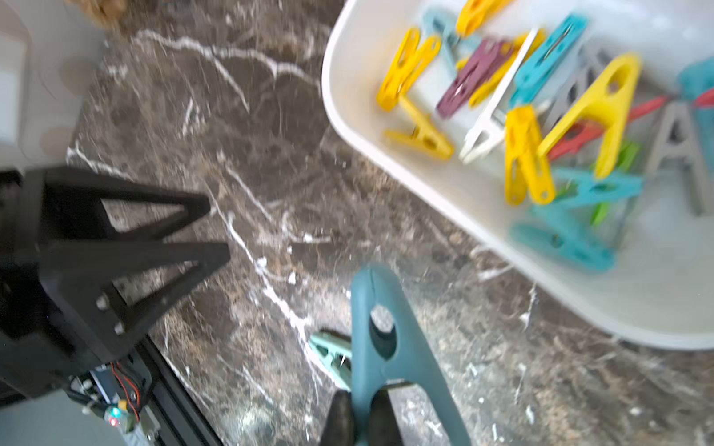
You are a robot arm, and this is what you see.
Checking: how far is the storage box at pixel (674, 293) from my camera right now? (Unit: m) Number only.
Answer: 0.152
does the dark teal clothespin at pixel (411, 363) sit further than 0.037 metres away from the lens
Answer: yep
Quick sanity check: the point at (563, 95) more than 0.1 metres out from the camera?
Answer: yep
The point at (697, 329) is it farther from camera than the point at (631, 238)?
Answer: nope
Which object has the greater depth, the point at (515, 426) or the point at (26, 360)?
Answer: point at (515, 426)
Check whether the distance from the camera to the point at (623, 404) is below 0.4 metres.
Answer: yep
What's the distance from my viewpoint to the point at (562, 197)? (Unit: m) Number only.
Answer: 0.178
